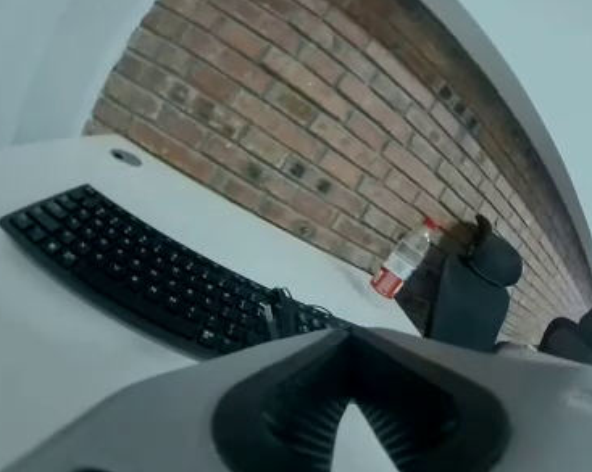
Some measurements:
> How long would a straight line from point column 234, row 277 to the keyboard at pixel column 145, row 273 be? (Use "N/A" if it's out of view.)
~110 millimeters
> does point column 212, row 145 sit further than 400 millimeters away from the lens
Yep
